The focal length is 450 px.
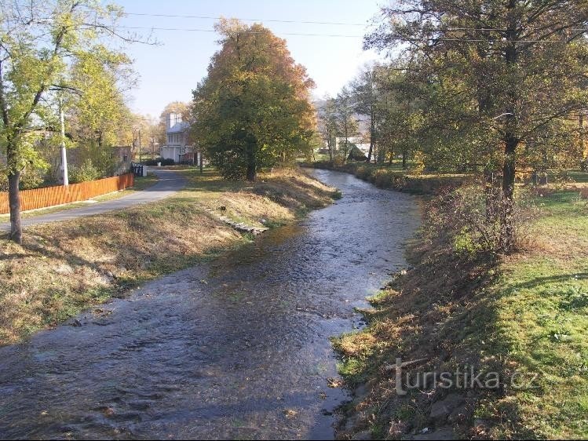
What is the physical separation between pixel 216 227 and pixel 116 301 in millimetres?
10173

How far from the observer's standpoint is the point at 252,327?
486 inches

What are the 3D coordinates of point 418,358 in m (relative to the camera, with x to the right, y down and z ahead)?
(2.56, 2.84, 9.25)

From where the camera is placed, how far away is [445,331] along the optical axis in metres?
9.79

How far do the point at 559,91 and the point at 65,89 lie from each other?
1521 cm

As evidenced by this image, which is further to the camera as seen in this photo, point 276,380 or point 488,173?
point 488,173

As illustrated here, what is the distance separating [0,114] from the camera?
13602mm

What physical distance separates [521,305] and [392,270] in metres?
8.59

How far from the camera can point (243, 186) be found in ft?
118

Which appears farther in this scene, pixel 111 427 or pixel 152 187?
pixel 152 187

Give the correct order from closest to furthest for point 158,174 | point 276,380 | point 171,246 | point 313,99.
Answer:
1. point 276,380
2. point 171,246
3. point 158,174
4. point 313,99

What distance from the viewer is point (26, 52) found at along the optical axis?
44.0ft

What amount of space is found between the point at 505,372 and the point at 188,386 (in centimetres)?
604

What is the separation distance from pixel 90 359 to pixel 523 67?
47.4 feet

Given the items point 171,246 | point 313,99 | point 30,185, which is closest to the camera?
point 171,246

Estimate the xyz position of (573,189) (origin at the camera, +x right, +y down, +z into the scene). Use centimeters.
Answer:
(1561, -173, 2505)

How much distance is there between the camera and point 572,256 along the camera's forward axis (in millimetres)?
12517

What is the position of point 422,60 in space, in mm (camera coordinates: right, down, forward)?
(5039, -6253, 17557)

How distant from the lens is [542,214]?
57.1 feet

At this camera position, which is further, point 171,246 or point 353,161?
point 353,161

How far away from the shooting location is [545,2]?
13.1 metres

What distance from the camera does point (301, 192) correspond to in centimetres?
3950

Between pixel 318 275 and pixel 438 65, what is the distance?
349 inches
